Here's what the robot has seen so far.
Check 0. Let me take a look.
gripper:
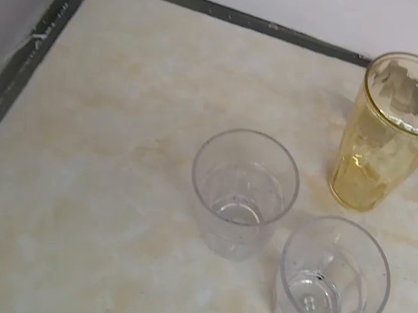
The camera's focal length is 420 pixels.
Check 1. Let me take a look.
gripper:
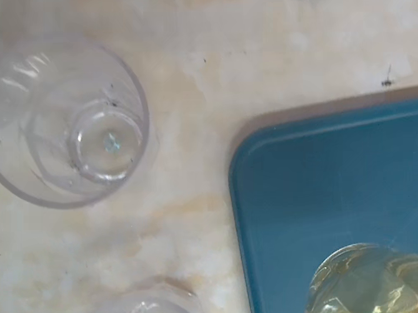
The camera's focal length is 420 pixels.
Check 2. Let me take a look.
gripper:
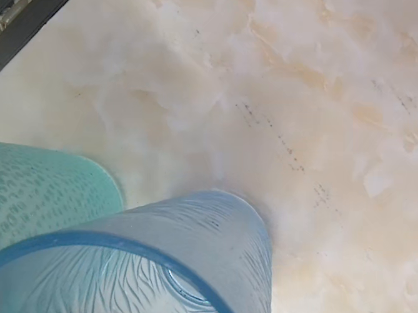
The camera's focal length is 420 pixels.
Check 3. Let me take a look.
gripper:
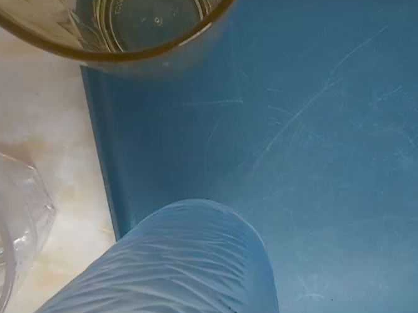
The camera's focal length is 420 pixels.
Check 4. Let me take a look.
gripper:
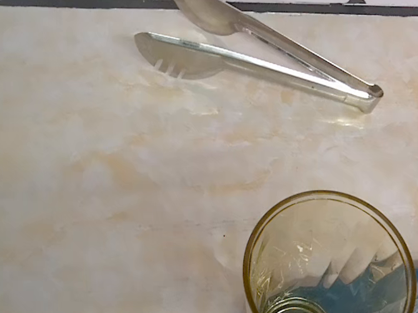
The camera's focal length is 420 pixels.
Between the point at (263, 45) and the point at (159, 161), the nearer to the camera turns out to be the point at (159, 161).
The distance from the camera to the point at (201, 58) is 42 cm.
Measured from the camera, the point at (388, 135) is 40 cm away.
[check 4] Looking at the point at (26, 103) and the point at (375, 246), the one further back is the point at (26, 103).
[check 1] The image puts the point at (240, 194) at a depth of 30 cm.
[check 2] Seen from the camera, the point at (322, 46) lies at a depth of 22 cm.
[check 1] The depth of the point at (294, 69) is 32 cm.
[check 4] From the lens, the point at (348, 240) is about 22 cm away.
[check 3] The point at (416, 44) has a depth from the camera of 26 cm.
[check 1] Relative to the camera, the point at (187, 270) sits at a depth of 30 cm.
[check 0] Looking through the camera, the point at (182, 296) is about 36 cm away.
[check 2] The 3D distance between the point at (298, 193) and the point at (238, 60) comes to 7 cm.
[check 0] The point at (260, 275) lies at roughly 37 cm from the camera.
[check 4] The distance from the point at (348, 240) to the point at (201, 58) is 25 cm.
